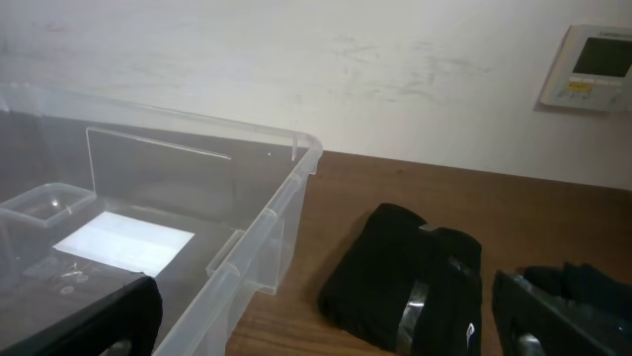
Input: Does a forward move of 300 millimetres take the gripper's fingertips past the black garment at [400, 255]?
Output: Yes
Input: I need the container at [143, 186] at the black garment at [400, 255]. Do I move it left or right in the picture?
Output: right
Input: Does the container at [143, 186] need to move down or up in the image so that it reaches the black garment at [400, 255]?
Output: down
